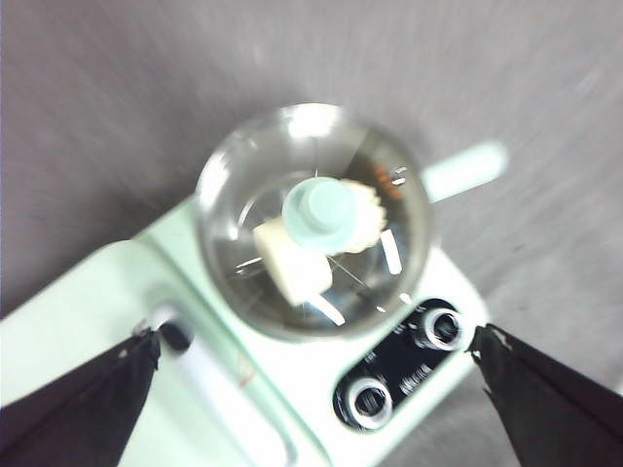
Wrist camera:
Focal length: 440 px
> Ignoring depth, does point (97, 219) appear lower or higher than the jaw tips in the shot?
Higher.
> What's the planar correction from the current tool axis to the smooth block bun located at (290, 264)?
Left: 0.020 metres / down: 0.049 metres.
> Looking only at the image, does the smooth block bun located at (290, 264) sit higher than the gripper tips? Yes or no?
Yes.
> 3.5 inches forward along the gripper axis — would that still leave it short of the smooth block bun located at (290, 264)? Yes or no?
Yes.
